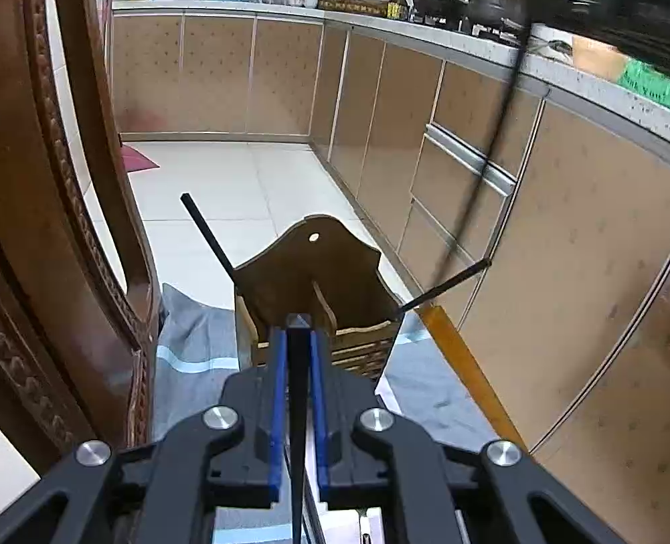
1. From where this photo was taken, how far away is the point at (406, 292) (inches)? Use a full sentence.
The point at (406, 292) sits 52.6 inches from the camera.
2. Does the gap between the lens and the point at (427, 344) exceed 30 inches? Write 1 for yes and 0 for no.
0
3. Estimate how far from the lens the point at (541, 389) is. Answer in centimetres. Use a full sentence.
From the lens, the point at (541, 389) is about 79.7 centimetres away.
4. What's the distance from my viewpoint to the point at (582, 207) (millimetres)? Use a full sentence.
In camera coordinates, the point at (582, 207) has a depth of 676 millimetres.
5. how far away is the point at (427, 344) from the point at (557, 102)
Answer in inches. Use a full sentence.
Between the point at (557, 102) and the point at (427, 344), the distance is 22.3 inches.
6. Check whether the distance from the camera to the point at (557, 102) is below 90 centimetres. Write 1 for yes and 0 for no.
1
